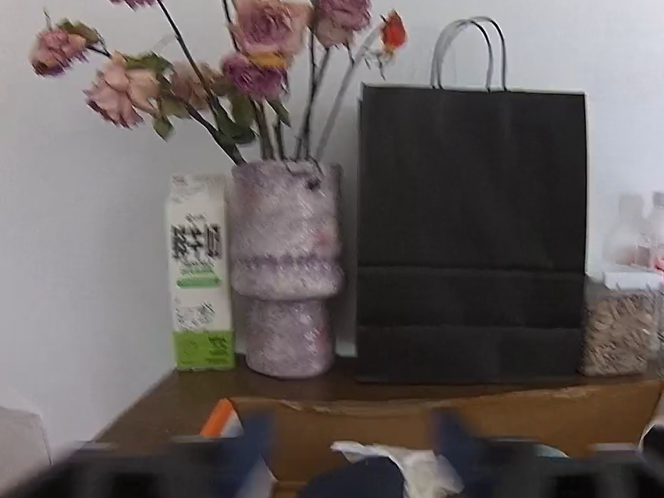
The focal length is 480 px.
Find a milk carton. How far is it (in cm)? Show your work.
Location: (202, 307)
Opposite edges: (195, 174), (204, 368)
Size in pixels = sqrt((204 - 195)^2 + (368 - 174)^2) = 194 px
Actual size ≈ 23.6 cm
Depth = focal length * actual size / size in pixels = 480 * 23.6 / 194 = 58.4 cm
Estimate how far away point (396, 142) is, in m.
0.496
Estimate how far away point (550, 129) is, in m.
0.467
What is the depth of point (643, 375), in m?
0.508
